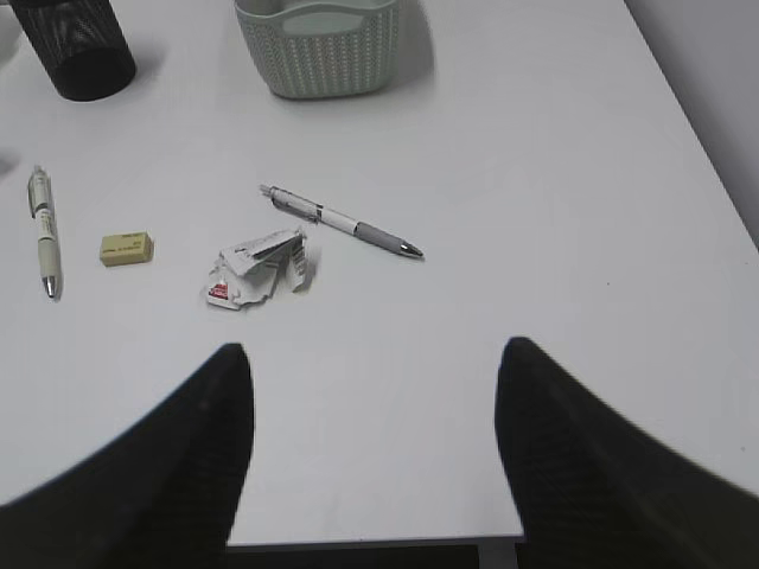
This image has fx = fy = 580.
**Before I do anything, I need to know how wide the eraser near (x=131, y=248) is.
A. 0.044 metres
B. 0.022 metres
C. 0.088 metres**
B. 0.022 metres

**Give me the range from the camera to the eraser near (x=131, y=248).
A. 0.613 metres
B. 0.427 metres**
B. 0.427 metres

